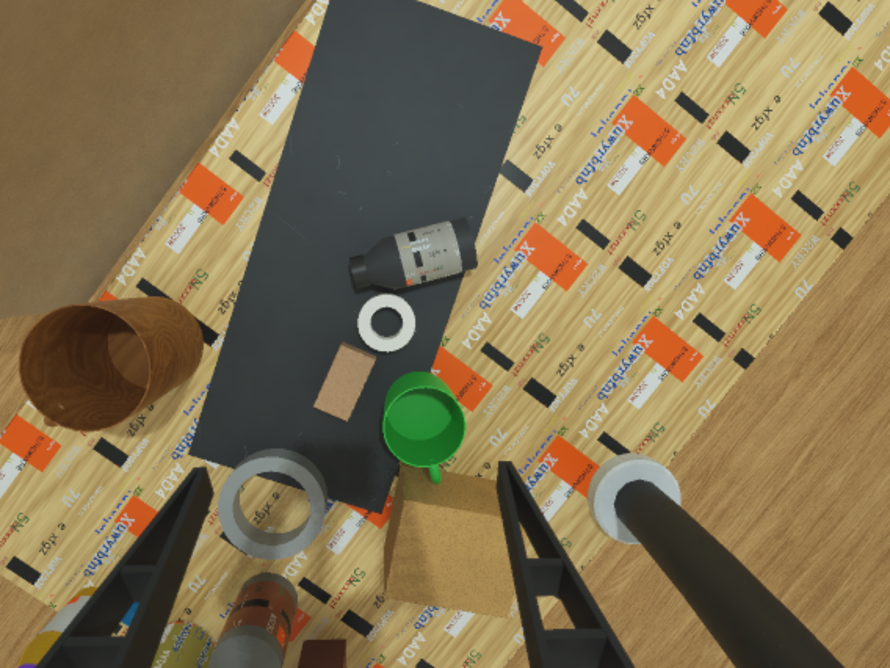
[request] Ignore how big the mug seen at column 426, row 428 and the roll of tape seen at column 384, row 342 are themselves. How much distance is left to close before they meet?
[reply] 2.9 centimetres
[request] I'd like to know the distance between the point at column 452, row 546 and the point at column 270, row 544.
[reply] 18.6 centimetres
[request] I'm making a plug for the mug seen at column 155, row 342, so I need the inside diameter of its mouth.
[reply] 9.6 centimetres
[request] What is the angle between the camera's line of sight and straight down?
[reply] 10 deg
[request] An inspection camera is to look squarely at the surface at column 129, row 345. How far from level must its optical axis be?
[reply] 90 deg
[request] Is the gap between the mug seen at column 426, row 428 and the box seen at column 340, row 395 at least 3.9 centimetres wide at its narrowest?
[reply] No
